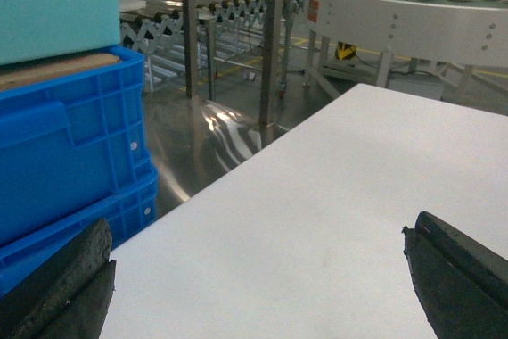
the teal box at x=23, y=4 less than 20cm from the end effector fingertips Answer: no
